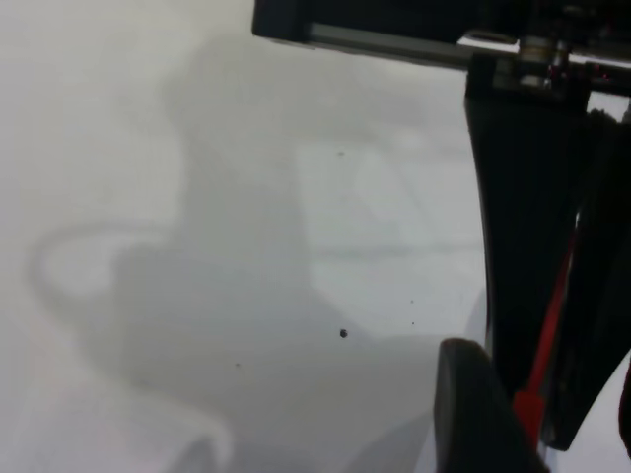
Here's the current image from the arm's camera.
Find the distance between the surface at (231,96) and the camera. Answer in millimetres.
about 330 millimetres
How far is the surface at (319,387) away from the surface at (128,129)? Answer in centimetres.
about 15.7 centimetres
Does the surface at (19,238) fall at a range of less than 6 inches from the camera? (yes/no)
no
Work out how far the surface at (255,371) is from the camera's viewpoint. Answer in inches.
about 10.9 inches
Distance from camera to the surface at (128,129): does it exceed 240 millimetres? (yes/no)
yes
